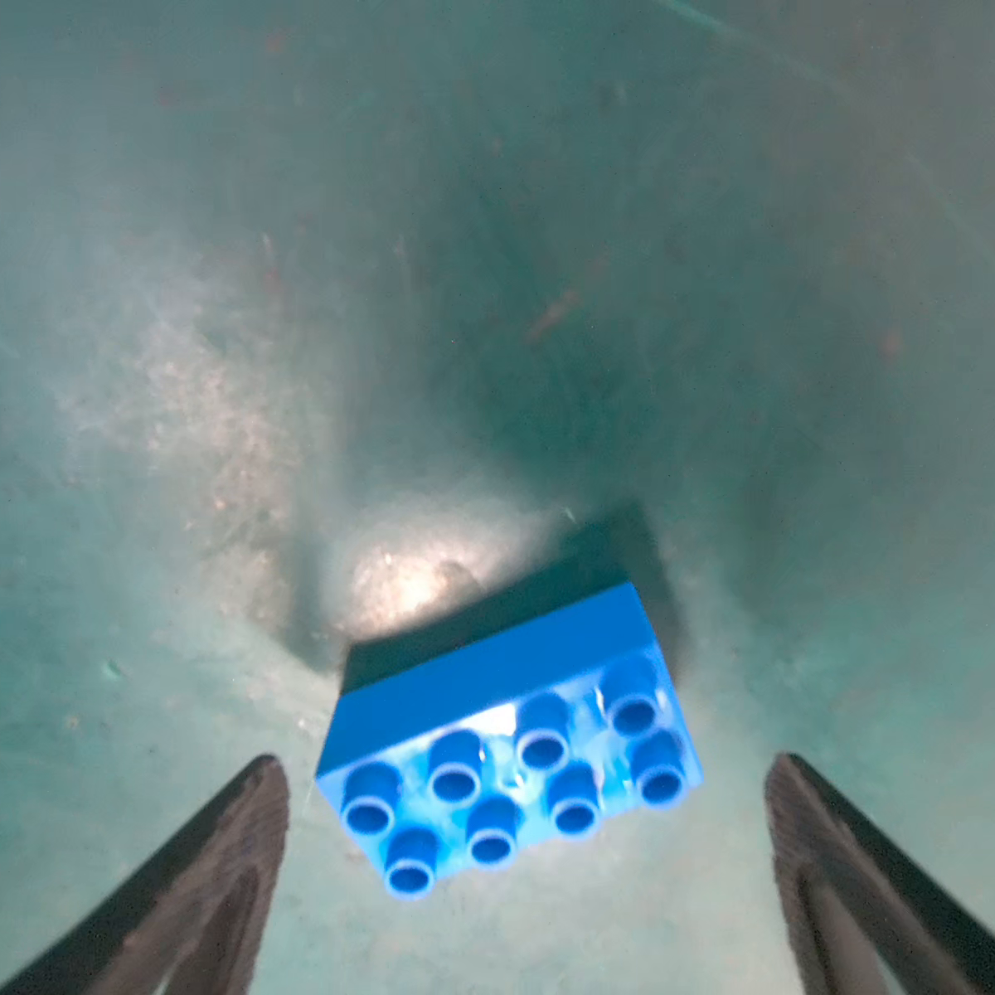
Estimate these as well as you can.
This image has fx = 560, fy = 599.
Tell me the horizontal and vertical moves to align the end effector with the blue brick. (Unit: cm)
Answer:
0.7 cm left and 0.8 cm up
